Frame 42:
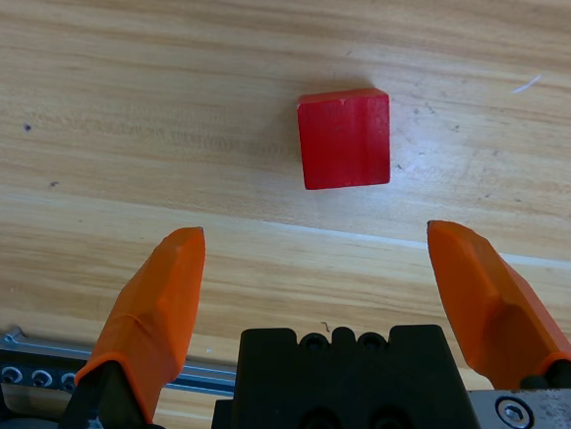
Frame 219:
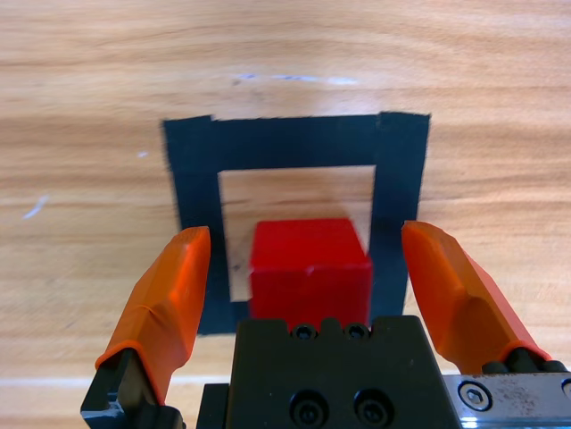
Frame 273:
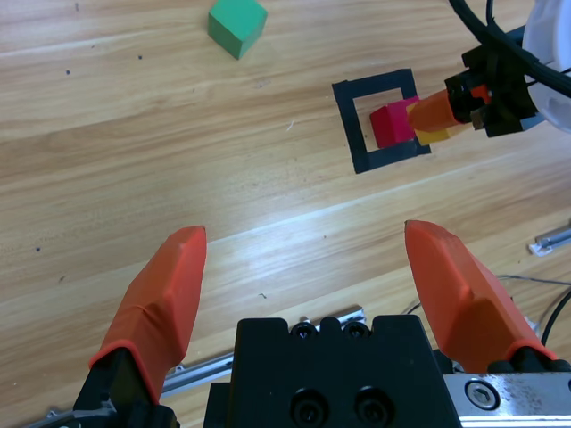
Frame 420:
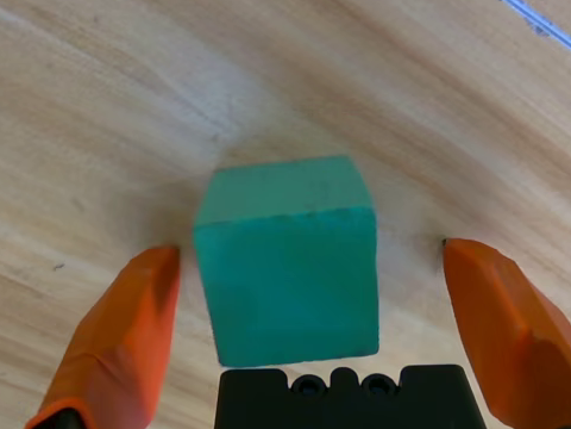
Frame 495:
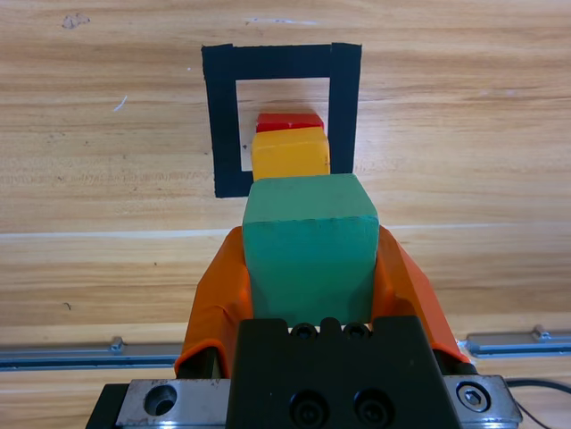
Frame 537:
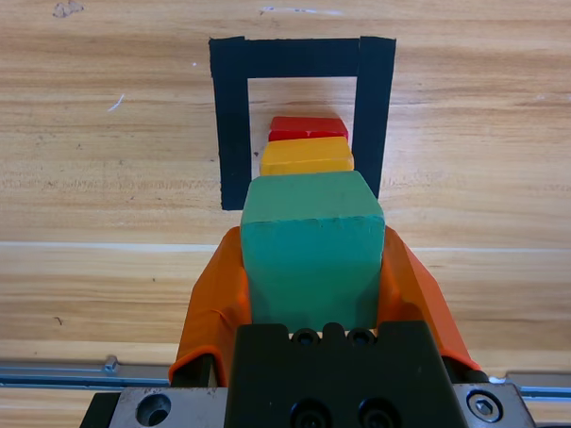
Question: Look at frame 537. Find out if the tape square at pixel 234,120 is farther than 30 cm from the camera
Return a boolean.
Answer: False

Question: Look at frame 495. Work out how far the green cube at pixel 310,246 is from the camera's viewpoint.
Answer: It's about 10.7 cm away.

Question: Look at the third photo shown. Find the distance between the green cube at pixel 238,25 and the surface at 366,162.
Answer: It comes to 19.3 cm.

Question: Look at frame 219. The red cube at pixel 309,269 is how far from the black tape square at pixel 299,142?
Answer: Around 5.1 cm, point to point.

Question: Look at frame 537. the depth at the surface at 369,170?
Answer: Looks like 23.3 cm.

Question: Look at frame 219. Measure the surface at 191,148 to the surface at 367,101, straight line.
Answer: roughly 6.9 cm

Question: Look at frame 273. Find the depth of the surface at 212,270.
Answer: About 35.7 cm from the camera.

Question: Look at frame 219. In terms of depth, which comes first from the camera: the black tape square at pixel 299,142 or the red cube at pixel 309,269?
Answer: The red cube.

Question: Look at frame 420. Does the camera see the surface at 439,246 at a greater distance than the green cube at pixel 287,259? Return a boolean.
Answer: True

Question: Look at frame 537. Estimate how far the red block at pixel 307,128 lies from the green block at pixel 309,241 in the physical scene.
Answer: Somewhere around 9.5 cm.

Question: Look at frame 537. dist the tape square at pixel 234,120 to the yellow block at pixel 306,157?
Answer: That's roughly 8.4 cm.

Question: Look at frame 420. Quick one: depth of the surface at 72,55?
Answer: That's 12.5 cm.

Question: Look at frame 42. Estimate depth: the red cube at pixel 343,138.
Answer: Looks like 17.2 cm.

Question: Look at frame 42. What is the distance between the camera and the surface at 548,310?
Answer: Around 24.4 cm.

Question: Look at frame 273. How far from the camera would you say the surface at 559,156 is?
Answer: That's 46.0 cm.

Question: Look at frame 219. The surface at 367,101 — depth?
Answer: Roughly 13.1 cm.

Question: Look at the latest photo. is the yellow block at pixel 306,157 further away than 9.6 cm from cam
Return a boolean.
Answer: True

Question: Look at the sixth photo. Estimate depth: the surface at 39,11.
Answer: 20.1 cm or so.

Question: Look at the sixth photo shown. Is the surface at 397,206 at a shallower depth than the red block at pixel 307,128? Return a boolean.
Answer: False

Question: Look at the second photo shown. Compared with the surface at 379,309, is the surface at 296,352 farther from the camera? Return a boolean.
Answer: False

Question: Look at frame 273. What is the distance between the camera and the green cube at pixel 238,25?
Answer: It's about 32.3 cm away.

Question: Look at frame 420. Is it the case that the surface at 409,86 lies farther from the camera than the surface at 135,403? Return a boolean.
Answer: True

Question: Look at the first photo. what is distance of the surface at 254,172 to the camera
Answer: Maybe 22.2 cm.

